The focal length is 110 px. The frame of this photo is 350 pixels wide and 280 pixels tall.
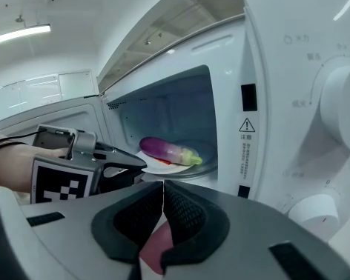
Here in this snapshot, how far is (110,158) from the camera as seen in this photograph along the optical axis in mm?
167

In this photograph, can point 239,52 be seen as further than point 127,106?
No

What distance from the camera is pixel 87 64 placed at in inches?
85.29

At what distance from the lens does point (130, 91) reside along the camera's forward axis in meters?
0.18

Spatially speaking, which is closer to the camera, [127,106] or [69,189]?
[69,189]

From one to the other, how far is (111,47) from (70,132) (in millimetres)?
2549

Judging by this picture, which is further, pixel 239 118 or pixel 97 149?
pixel 97 149

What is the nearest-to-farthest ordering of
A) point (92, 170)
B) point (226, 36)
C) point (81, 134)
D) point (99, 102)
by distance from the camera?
1. point (226, 36)
2. point (92, 170)
3. point (81, 134)
4. point (99, 102)

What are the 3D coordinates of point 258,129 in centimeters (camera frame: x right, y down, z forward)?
(7.0, -0.7, 8.3)

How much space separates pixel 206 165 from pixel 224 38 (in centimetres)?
21.6

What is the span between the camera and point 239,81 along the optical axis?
0.257 ft

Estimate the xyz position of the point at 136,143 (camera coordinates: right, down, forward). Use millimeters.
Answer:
(-129, 13, 366)

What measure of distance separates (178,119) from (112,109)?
264mm

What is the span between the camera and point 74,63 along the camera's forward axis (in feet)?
6.20

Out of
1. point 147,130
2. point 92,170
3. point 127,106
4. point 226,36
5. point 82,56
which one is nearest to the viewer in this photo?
point 226,36

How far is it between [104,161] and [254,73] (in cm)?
21.4

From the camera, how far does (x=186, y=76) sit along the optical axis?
0.12 meters

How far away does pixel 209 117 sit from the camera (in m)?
0.37

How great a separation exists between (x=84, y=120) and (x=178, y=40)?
0.29 metres

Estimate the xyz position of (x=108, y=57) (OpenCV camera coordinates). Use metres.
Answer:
(-1.451, -1.782, 1.791)

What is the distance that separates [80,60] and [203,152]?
379.5 cm

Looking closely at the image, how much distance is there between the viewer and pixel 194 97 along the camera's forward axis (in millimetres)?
381

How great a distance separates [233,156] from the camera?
0.355 feet
